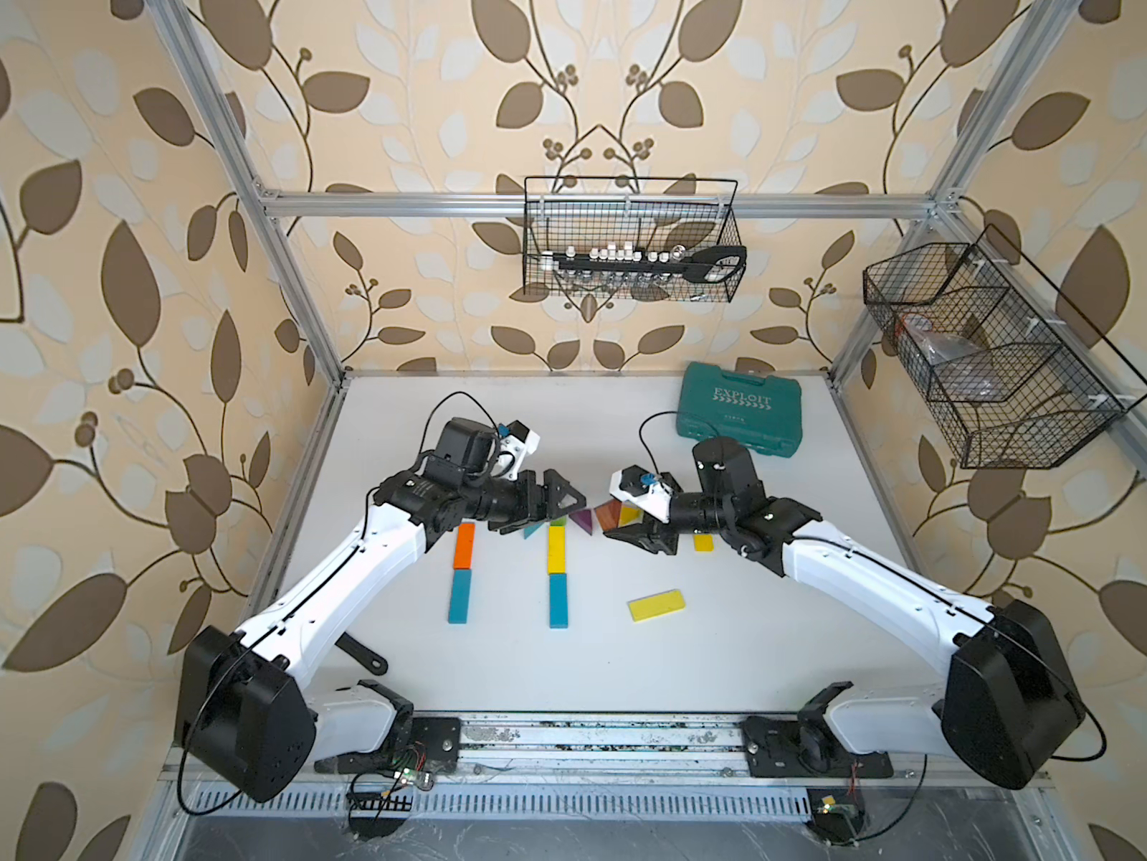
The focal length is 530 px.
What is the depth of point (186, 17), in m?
0.745
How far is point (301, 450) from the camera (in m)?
1.158
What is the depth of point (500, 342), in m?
1.204
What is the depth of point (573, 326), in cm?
115.9
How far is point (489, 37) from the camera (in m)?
0.761
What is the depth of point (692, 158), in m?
0.883
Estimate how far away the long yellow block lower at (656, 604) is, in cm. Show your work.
True size ≈ 9.6 cm
Edge pixels: (629, 612), (683, 597)
Apparent size = √((683 - 629)² + (612 - 597)²) = 56 px
Depth = focal length · true size / apparent size = 530 · 9.6 / 56 = 90.9 cm
